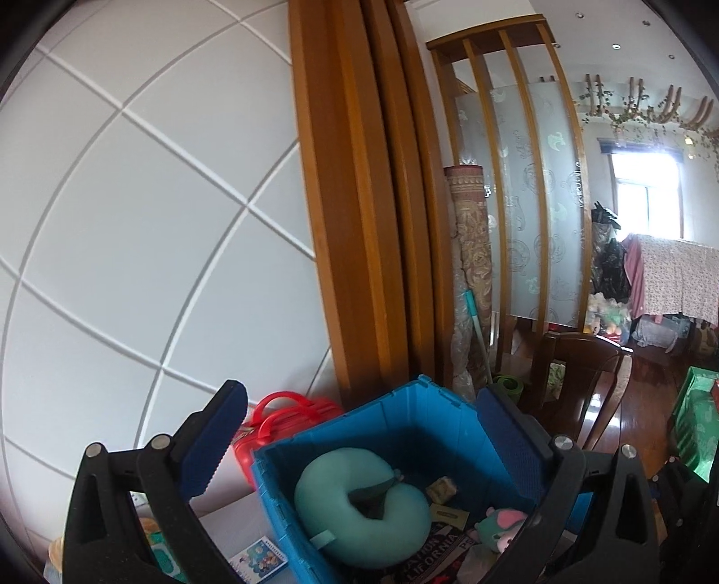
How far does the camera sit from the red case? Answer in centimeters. 57.3 centimeters
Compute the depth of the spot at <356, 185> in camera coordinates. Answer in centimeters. 65.5 centimeters
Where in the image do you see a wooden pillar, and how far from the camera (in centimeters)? <359, 224>, 67.6 centimeters
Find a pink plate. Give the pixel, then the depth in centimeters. This image doesn't seem to have a pink plate in it.
